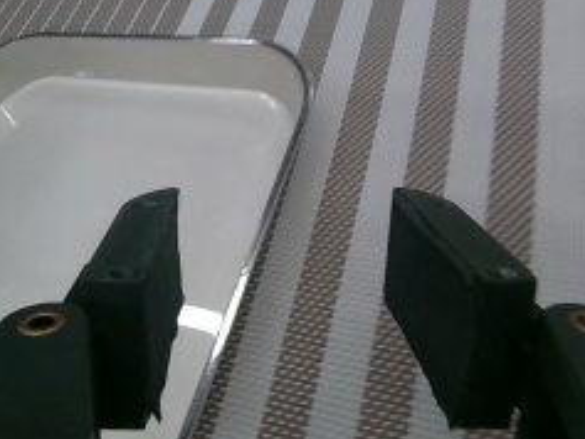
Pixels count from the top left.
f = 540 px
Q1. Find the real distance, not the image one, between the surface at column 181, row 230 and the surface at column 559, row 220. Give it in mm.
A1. Close to 105mm.

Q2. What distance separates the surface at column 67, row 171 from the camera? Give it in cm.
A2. About 18.9cm.

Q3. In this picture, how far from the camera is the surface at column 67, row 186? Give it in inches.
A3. Its depth is about 7.3in.

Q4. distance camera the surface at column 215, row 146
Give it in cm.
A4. Somewhere near 18.0cm.

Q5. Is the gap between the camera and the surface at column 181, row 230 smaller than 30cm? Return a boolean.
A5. True

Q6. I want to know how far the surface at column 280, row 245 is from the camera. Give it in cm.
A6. 15.6cm, roughly.

